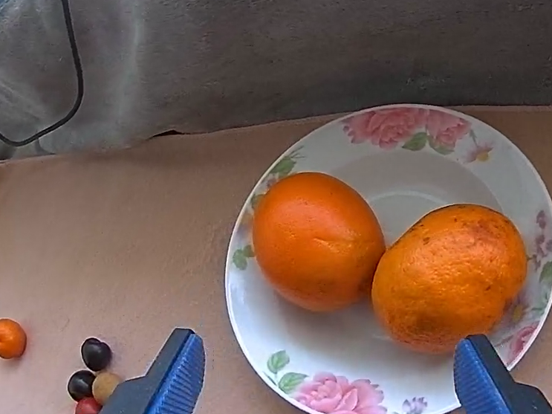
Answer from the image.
Prompt: A sideways reach starts at the large orange at (443, 284) and ends at the smooth orange at (7, 334). Which image direction is that, right or left? Return JSON.
Response: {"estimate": "left"}

Prompt: Going left to right through the image, is the smooth orange at (7, 334) the first of the smooth orange at (7, 334) and the large orange at (443, 284) you would count? Return JSON.
Response: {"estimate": "yes"}

Prompt: With a depth crop keeping only points closer than some threshold, which of the large orange at (443, 284) or the smooth orange at (7, 334) could be kept while the other is removed? Return JSON.
Response: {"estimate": "the large orange"}

Prompt: Suppose you list the objects from nearest to farthest relative to the camera. Is the smooth orange at (7, 334) listed earlier than the large orange at (443, 284)? Return JSON.
Response: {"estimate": "no"}

Prompt: If the camera wanted to lean toward the flowered plate at (411, 160), which way would it lean, right or left? Return JSON.
Response: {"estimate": "right"}

